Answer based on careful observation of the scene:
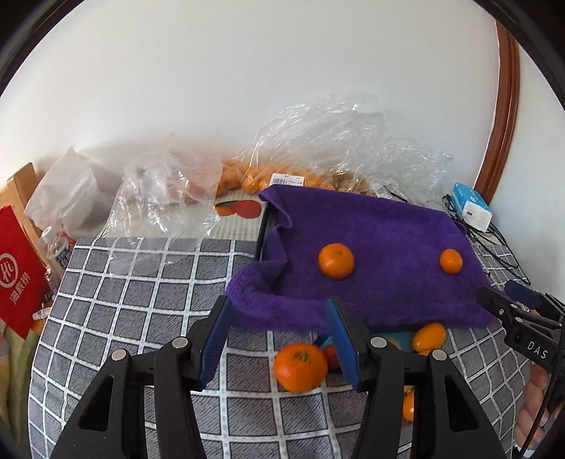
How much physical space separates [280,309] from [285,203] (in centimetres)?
18.4

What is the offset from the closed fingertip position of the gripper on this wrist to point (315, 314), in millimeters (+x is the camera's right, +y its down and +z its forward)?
(31, 25, 48)

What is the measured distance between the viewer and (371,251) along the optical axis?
0.28 meters

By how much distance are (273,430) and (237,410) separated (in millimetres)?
33

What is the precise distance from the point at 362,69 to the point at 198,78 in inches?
12.86

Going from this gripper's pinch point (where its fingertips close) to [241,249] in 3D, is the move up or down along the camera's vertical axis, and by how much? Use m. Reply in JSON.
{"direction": "up", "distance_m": 0.029}

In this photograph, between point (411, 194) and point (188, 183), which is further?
point (411, 194)

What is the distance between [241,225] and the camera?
312mm

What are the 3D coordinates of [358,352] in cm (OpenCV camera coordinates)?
(2.9, 3.9, 7.0)

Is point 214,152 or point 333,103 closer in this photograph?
point 333,103

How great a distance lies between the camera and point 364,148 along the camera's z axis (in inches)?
14.91

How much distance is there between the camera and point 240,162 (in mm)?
370

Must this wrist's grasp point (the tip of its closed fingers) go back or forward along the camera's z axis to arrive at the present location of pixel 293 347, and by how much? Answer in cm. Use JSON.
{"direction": "forward", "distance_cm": 2.3}

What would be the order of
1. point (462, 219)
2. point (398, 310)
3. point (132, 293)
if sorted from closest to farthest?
1. point (398, 310)
2. point (132, 293)
3. point (462, 219)

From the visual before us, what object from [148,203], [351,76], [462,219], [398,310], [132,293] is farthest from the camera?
[462,219]

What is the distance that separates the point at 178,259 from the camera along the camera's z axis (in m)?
0.24

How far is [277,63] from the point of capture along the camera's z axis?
304mm

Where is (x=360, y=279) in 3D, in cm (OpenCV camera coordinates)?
(9.5, 4.0, 24.0)

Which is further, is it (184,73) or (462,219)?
(462,219)

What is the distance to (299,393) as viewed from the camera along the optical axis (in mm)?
149

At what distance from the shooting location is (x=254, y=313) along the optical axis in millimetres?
181

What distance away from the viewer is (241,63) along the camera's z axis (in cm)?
29.9

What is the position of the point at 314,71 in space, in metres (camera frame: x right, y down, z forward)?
(0.068, -0.335, 0.317)

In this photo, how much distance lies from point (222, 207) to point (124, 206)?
159 millimetres

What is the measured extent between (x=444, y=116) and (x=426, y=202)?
249mm

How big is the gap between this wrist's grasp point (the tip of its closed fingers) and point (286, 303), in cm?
4.8

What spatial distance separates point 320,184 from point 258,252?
7.83 inches
